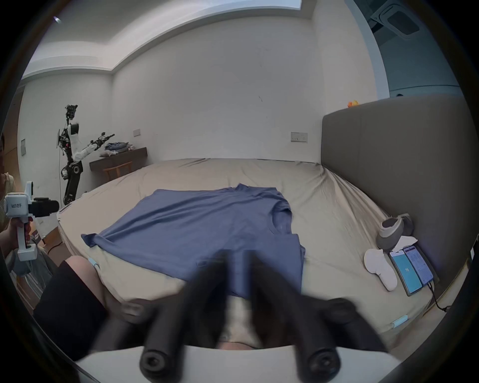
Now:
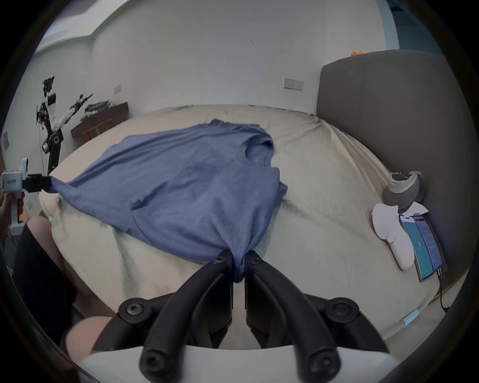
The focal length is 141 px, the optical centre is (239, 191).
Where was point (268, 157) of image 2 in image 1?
[288, 223]
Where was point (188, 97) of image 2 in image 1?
[205, 150]
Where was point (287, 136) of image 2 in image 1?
[300, 198]
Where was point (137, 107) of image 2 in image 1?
[155, 153]
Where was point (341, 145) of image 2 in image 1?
[344, 198]
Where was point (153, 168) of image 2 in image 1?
[202, 233]
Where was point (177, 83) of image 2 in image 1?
[194, 136]
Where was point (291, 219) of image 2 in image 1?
[308, 270]
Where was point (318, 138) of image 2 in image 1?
[324, 195]
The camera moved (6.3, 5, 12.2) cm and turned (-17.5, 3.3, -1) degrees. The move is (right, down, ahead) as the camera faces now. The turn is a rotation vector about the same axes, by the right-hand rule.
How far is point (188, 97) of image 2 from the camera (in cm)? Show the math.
In image 1: (205, 150)
Lens distortion: too large to triangulate
Estimated depth: about 119.2 cm
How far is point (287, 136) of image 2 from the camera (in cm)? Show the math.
In image 1: (300, 198)
Lens distortion: too large to triangulate
Estimated depth: about 46.0 cm
